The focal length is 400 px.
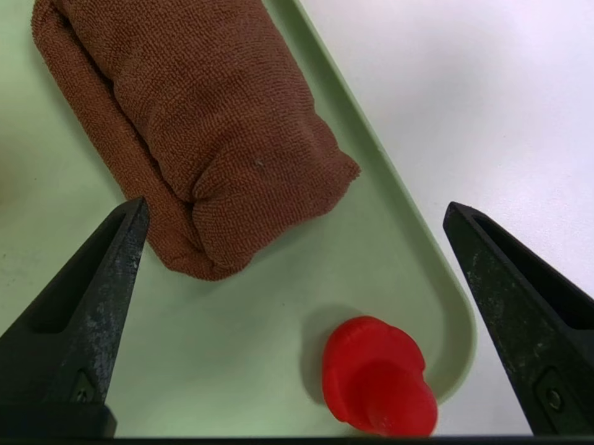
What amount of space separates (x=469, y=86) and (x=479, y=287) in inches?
5.91

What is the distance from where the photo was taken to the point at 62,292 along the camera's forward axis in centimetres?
8.0

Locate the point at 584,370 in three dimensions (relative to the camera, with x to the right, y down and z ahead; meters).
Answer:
(0.050, 0.026, 0.073)

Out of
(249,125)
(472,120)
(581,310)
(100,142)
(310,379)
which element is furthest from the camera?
(472,120)

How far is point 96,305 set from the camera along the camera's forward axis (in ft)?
0.26

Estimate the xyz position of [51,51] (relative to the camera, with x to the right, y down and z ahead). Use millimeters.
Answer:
(-92, -64, 142)

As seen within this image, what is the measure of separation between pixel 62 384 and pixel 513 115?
0.24m

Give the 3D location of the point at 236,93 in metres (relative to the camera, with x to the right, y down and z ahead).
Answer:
(-0.020, -0.041, 0.126)

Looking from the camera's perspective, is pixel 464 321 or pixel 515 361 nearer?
pixel 515 361

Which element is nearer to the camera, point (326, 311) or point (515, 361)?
point (515, 361)

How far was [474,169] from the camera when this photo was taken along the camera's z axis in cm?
21.5

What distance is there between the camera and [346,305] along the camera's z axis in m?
0.19

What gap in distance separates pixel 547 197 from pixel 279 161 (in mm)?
166

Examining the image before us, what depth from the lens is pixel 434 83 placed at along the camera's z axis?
0.22 metres

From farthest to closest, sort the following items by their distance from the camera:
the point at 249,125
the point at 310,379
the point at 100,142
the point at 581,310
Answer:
1. the point at 310,379
2. the point at 100,142
3. the point at 249,125
4. the point at 581,310

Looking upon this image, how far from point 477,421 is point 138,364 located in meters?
0.16

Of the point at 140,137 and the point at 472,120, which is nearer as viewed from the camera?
the point at 140,137

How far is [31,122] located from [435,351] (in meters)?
0.22

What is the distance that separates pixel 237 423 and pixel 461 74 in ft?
0.68

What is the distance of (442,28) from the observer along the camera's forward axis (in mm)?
221

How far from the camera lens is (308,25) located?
19.4cm

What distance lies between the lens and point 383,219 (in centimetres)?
19.9

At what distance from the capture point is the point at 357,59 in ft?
0.68
